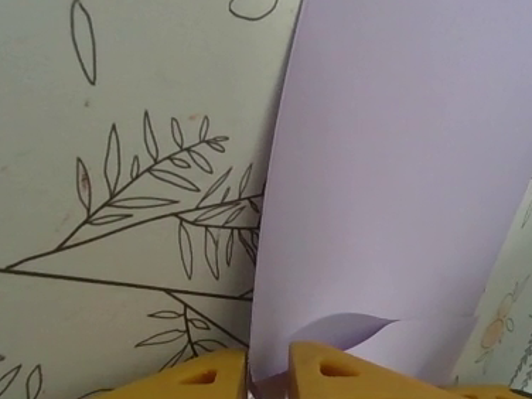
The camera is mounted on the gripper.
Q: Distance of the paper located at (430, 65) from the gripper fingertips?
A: approximately 6.5 cm
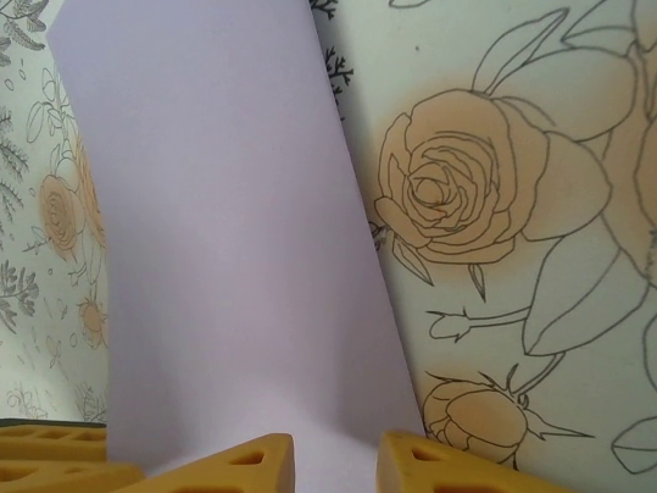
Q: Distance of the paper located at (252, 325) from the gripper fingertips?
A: approximately 3.5 cm
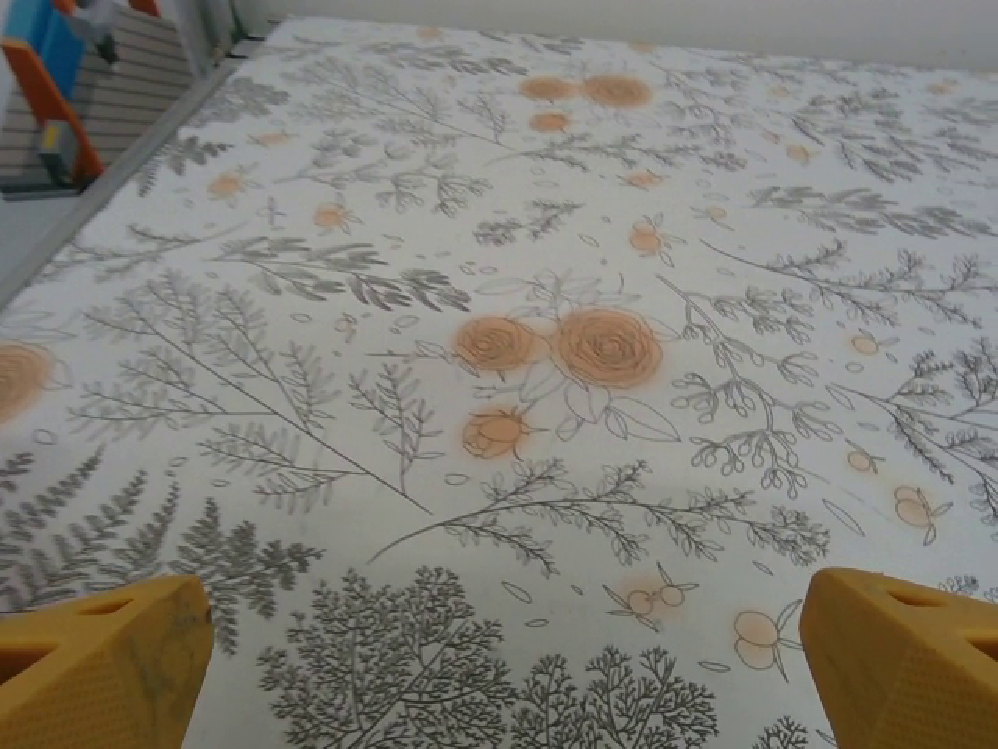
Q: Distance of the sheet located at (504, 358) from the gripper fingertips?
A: approximately 13.4 cm
